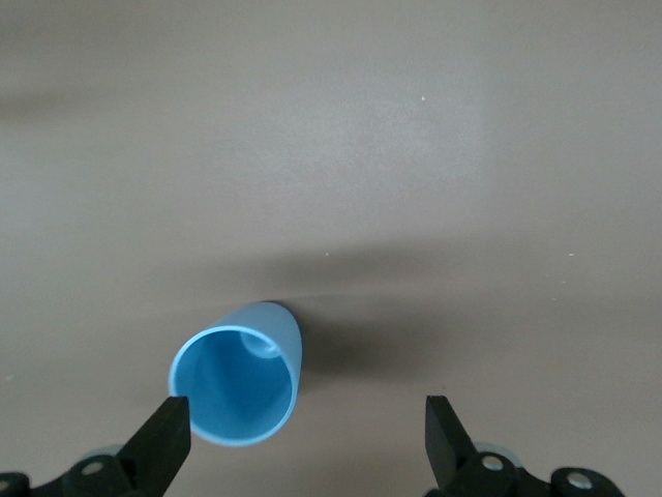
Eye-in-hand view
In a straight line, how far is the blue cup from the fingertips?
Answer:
18.4 cm
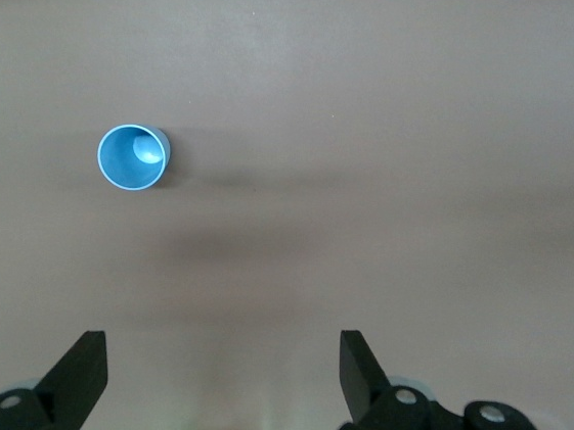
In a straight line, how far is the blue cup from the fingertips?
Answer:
44.0 cm
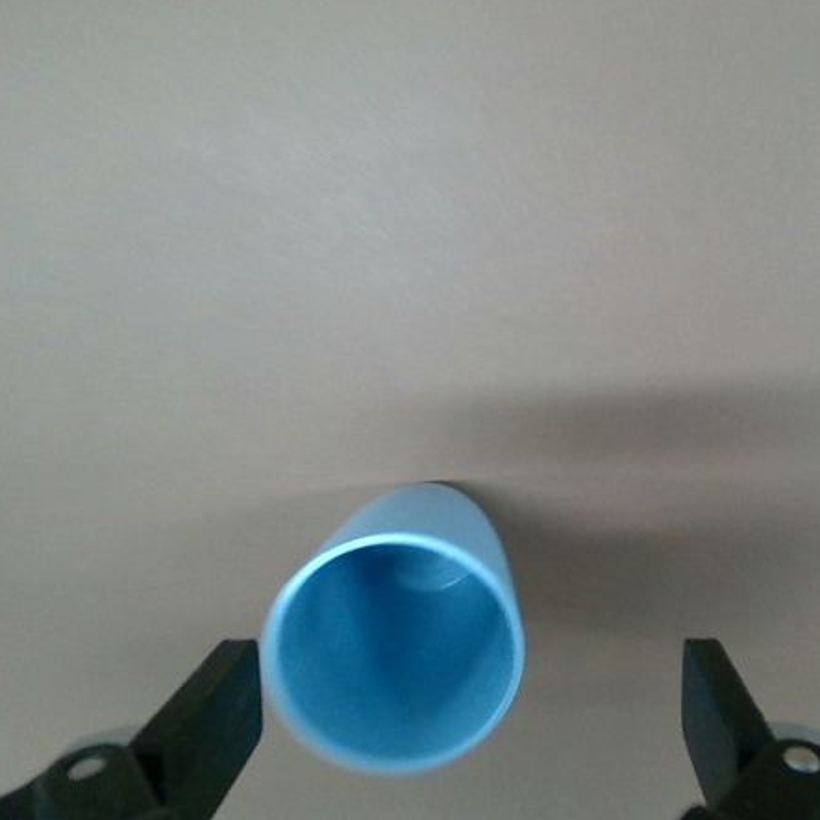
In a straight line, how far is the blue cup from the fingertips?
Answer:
12.4 cm
